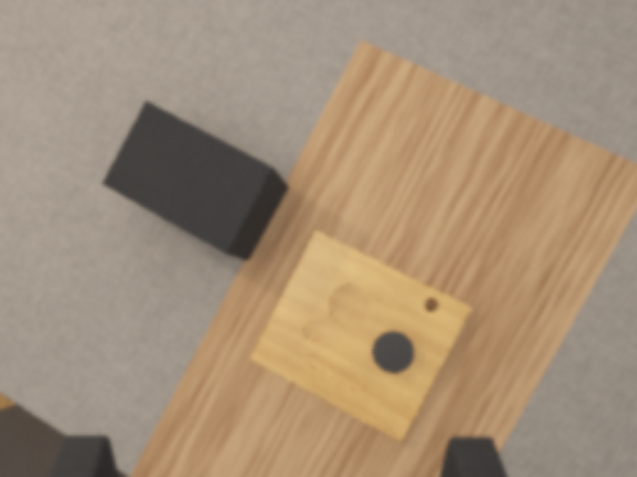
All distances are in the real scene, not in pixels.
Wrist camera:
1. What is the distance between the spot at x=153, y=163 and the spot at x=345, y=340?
7.3 in.
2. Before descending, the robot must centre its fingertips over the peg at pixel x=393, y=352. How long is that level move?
1.1 in.
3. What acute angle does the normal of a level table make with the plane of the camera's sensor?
81°.
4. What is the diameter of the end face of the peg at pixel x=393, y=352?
1.2 in.
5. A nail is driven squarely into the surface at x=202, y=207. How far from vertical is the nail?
0°.
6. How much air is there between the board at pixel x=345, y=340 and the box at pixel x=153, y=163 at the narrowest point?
1.4 in.
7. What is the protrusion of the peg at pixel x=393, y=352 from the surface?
0.3 in.
